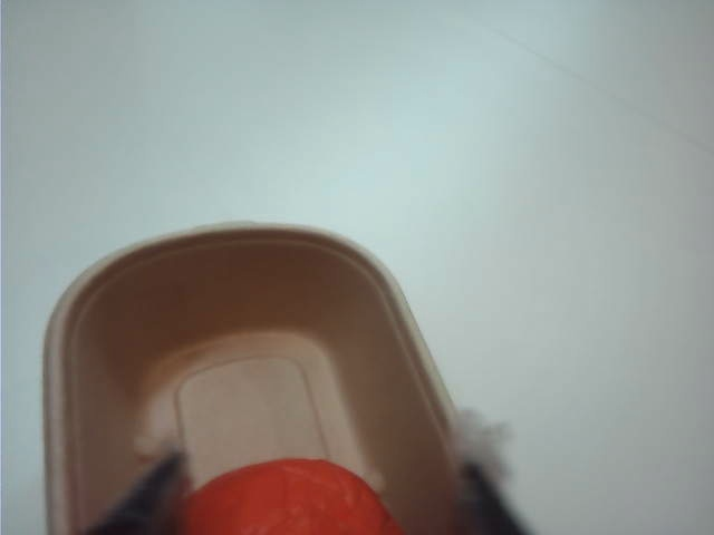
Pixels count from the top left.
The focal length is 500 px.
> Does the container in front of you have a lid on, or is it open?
Open, no lid
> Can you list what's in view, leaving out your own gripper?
A brown container, a red object, a pale surface
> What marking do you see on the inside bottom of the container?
A rounded rectangular outline
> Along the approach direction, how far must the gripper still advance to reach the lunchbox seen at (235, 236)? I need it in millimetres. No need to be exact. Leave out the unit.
106
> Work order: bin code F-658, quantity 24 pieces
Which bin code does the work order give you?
F-658
